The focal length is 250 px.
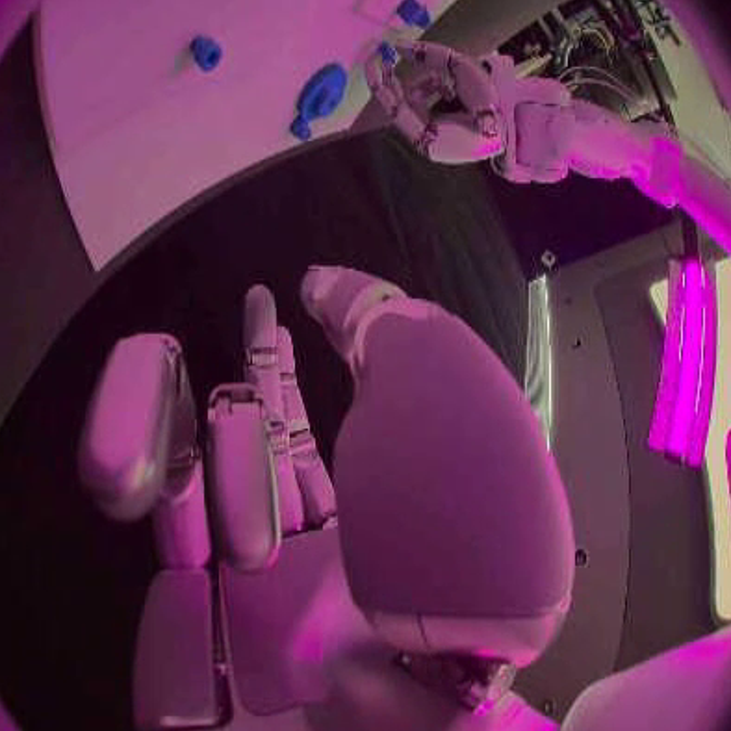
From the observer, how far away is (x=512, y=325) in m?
1.972

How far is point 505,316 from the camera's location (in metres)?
1.806

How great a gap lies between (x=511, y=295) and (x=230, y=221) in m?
2.287

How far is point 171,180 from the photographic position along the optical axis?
0.465ft

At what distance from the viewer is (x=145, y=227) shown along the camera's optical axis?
15.0 cm

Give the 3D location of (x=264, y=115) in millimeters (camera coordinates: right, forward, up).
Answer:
(-89, 176, 186)

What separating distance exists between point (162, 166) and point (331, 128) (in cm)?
27.1

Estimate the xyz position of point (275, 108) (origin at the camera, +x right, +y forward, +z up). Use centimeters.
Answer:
(-8.0, 17.9, 19.4)

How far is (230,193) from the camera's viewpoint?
0.230 metres

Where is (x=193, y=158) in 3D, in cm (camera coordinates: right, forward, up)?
(-13.5, 14.7, 13.7)

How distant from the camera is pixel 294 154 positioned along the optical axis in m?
0.292

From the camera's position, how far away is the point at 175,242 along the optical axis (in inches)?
7.43

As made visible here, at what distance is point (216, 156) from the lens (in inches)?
6.68

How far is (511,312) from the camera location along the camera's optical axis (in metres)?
1.940
